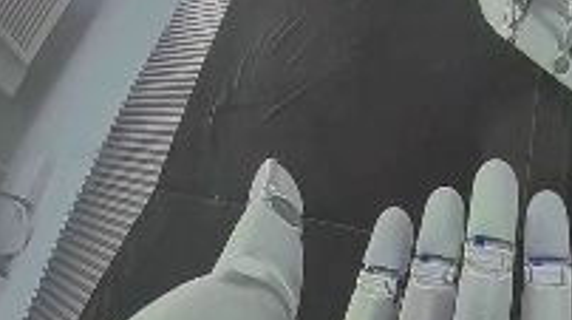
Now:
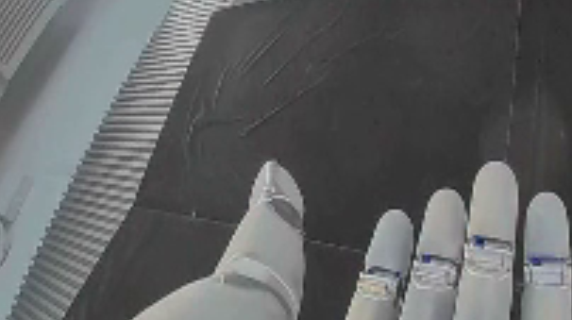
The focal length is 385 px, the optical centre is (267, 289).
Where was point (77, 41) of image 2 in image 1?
[97, 24]
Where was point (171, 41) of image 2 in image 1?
[191, 22]
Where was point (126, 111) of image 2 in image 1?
[146, 94]
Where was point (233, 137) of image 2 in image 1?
[256, 120]
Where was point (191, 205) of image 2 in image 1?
[214, 188]
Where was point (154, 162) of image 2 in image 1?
[176, 145]
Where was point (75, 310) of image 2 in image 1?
[100, 292]
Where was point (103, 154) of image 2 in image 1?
[124, 137]
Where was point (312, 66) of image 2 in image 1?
[335, 48]
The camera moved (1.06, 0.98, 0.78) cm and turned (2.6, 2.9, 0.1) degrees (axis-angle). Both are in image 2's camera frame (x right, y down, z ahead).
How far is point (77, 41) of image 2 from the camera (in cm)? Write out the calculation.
Match in image 1: (97, 24)
Lens distortion: too large to triangulate
Depth by eye ~ 202.0 cm
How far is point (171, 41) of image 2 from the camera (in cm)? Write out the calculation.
Match in image 1: (191, 22)
Lens distortion: too large to triangulate
Depth by eye ~ 166.9 cm
